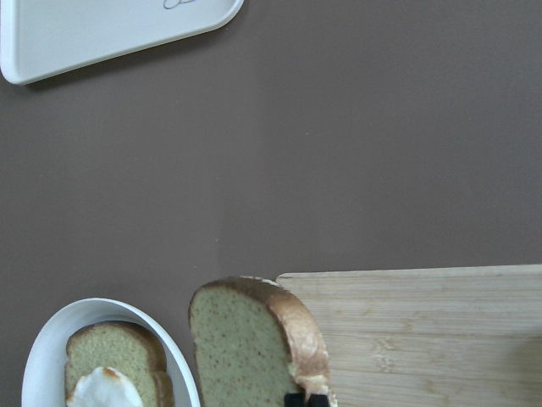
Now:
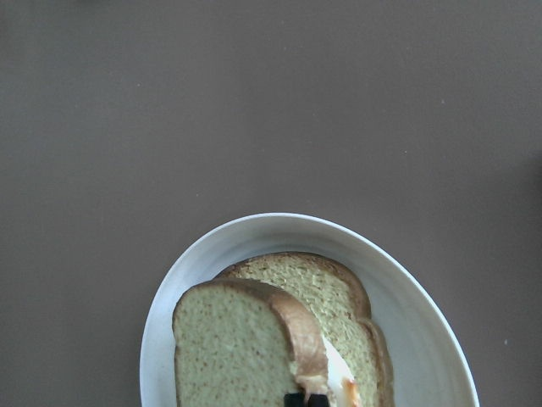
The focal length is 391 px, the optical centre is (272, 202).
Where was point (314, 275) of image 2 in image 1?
[130, 342]
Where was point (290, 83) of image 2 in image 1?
[136, 203]
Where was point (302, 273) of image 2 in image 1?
[124, 339]
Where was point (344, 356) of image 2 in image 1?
[141, 395]
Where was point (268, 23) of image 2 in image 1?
[127, 156]
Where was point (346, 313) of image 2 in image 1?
[144, 368]
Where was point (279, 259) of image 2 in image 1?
[112, 328]
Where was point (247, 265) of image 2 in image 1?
[94, 328]
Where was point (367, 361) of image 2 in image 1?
[153, 399]
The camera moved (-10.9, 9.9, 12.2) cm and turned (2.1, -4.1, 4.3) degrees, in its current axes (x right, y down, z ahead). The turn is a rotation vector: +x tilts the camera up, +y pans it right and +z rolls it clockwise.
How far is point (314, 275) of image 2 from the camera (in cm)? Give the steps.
In image 1: (130, 342)
Lens distortion: small
With the camera's turn undone = (130, 342) rotated by (-2.1, 4.1, -4.3) degrees = (170, 364)
Disparity in x = 170 - 314 = -144 px
Pixels from centre = 170 - 272 = -102 px
Depth = (focal length · move right - pixels from centre · move ahead) / disparity = (391 · (-10.9) - (-102) · 12.2) / (-144) = (-4261.9 - (-1244.4)) / (-144) = -3017.5 / (-144) = 21.0 cm
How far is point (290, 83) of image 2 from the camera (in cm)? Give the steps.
In image 1: (136, 203)
Lens distortion: small
With the camera's turn undone = (136, 203) rotated by (-2.1, 4.1, -4.3) degrees = (167, 226)
Disparity in y = 226 - 83 = 143 px
Pixels from centre = 226 - 202 = 24 px
Depth = (focal length · move down - pixels from centre · move ahead) / disparity = (391 · 9.9 - 24 · 12.2) / 143 = (3870.9 - 292.8) / 143 = 3578.1 / 143 = 25.0 cm
